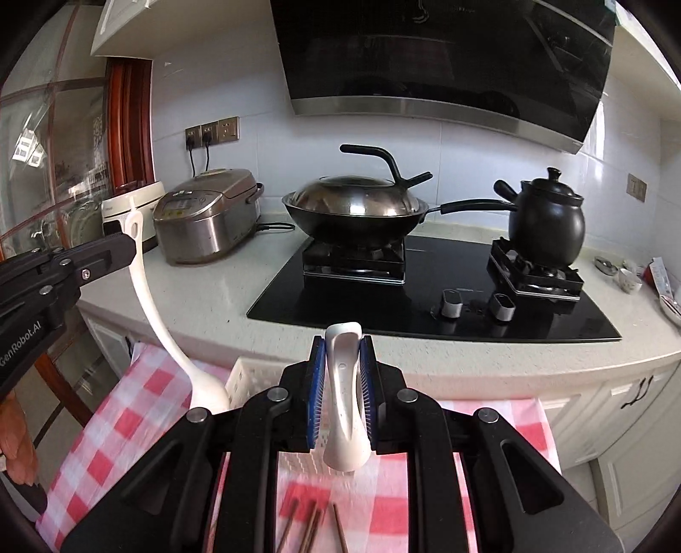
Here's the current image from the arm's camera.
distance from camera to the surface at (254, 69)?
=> About 64.1 cm from the camera.
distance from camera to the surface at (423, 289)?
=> About 50.5 cm from the camera.
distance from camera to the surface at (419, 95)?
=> About 53.4 cm from the camera.
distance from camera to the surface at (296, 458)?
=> About 24.8 cm from the camera.
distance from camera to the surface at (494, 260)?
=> About 61.5 cm from the camera.
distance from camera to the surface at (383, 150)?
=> About 48.2 cm from the camera.
